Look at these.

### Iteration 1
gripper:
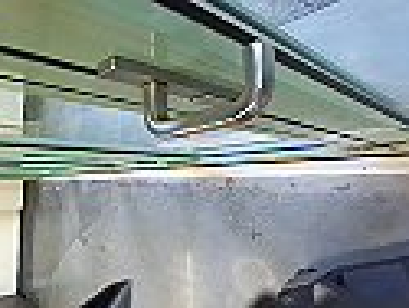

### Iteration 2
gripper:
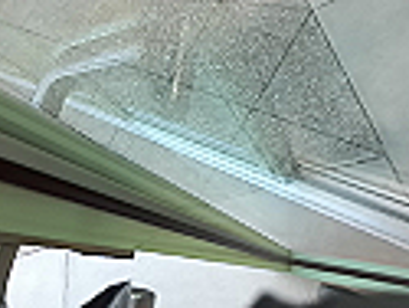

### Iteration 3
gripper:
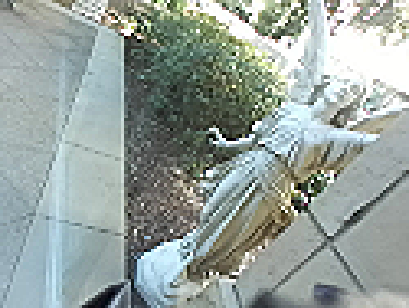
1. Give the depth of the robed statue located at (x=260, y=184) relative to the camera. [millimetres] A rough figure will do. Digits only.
1046
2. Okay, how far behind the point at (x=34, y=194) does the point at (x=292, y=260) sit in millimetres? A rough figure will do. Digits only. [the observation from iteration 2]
1015
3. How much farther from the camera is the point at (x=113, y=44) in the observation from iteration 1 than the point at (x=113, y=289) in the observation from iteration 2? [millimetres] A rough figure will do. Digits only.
98
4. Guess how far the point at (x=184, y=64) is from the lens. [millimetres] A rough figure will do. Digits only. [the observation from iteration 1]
256
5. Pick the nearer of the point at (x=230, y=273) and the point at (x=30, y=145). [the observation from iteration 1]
point at (x=30, y=145)
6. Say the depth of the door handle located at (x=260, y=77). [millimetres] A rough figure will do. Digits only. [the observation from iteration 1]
188
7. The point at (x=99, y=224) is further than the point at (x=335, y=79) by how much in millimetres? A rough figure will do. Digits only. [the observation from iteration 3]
634
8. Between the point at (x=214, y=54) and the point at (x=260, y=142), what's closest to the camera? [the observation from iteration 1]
point at (x=214, y=54)
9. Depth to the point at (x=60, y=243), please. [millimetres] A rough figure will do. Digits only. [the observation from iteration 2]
175
